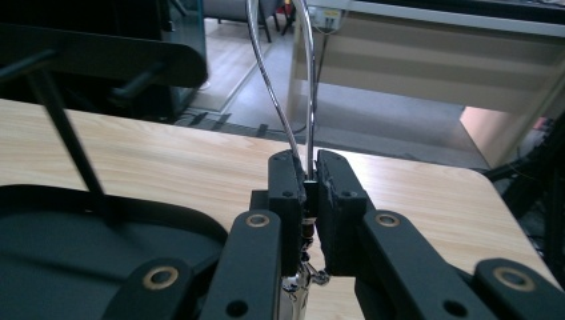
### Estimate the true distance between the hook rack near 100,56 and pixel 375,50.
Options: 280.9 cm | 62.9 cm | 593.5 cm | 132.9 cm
132.9 cm

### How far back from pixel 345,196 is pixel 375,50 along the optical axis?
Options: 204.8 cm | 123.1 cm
123.1 cm

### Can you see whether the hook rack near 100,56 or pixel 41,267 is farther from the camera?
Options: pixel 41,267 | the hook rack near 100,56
pixel 41,267

